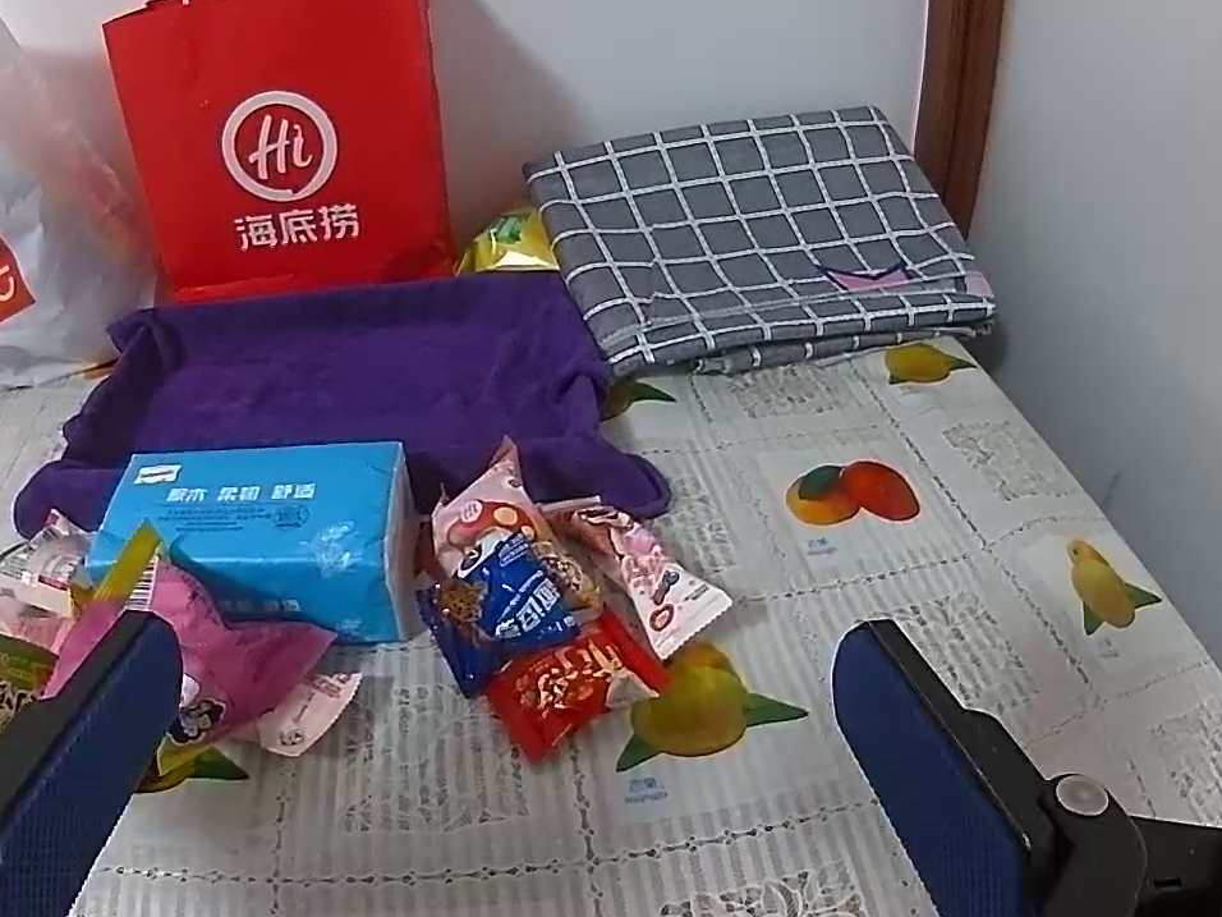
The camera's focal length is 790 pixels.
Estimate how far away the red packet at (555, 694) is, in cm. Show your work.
Actual size ≈ 6.9 cm
Endpoints: (504, 724), (642, 644)
Size in pixels = √((642 - 504)² + (724 - 644)²) = 160 px
Depth = focal length × actual size / size in pixels = 790 × 6.9 / 160 = 34.1 cm
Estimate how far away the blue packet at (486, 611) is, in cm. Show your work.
Actual size ≈ 5.8 cm
Endpoints: (437, 641), (548, 575)
Size in pixels = √((548 - 437)² + (641 - 575)²) = 129 px
Depth = focal length × actual size / size in pixels = 790 × 5.8 / 129 = 35.5 cm
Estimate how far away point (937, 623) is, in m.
0.336
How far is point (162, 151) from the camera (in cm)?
51.6
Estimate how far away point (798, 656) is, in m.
0.336
